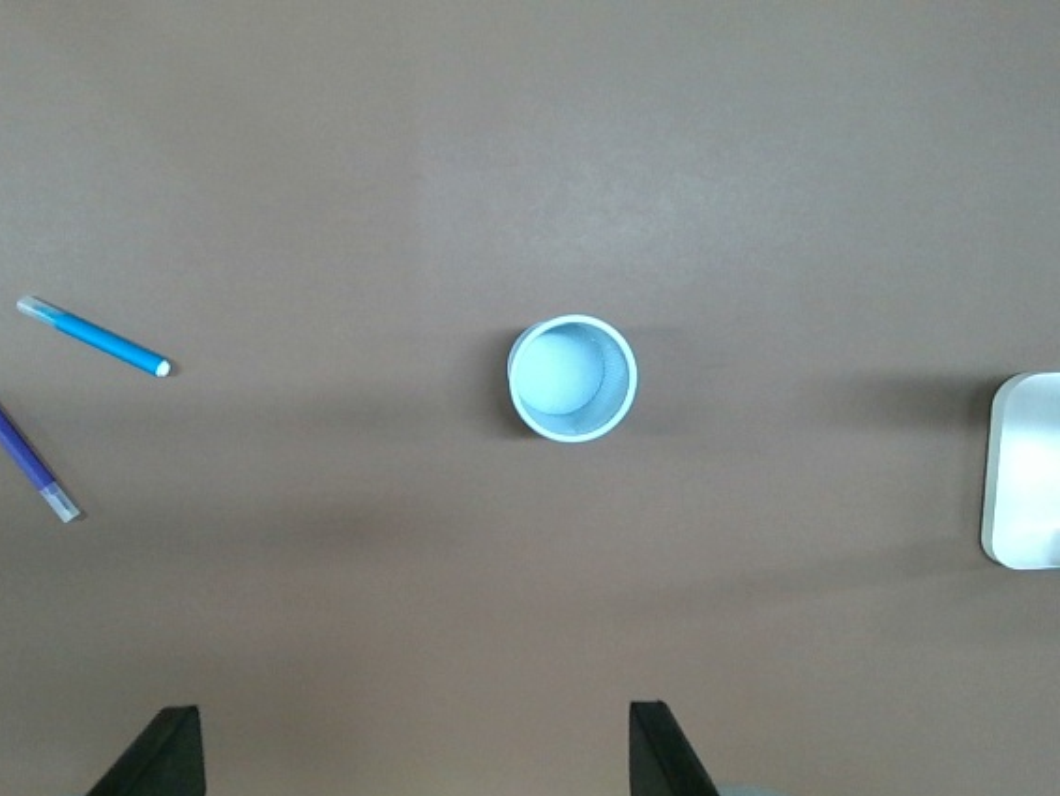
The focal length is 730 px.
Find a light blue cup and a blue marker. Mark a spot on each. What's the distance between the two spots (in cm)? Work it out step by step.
Light blue cup: pixel (570, 366), depth ~ 59.8 cm
Blue marker: pixel (34, 308), depth ~ 60.4 cm
Difference in the image plane ~ 45.1 cm
Depth difference = 60.4 - 59.8 = 0.6 cm
Distance = sqrt(difference in the image plane**2 + depth difference**2) = sqrt(45.1**2 + 0.6**2) = 45.1 cm
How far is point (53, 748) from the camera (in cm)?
69.8
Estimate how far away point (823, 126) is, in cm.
56.0
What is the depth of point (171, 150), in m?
0.578
